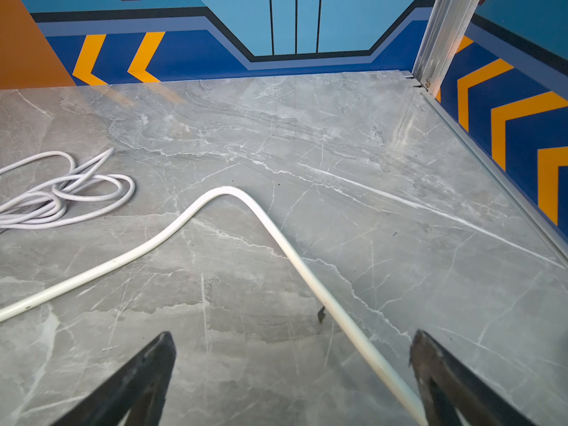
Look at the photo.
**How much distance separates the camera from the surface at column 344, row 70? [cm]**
The depth is 41.5 centimeters.

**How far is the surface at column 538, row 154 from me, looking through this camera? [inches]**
The depth is 9.9 inches.

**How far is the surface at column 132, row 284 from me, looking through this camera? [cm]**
The surface at column 132, row 284 sits about 18.2 centimeters away.

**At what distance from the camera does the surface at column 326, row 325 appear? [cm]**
It's roughly 16.0 centimeters from the lens.

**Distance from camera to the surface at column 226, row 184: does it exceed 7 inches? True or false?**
true

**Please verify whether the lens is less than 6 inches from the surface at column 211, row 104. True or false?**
false

